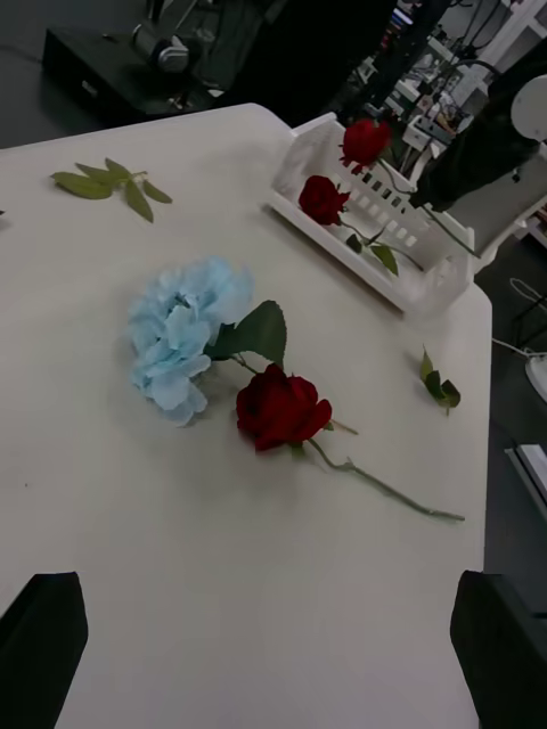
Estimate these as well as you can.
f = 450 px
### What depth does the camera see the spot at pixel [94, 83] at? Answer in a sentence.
The range from the camera to the spot at pixel [94, 83] is 79.5 inches.

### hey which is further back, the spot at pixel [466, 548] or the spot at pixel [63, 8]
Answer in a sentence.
Checking the spot at pixel [466, 548] against the spot at pixel [63, 8], the farther from the camera turns out to be the spot at pixel [63, 8].

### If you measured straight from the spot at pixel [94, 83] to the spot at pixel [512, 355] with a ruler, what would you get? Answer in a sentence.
The spot at pixel [94, 83] and the spot at pixel [512, 355] are 112.5 inches apart.

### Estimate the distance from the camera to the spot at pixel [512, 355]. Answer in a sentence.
The picture puts the spot at pixel [512, 355] at a depth of 116.1 inches.

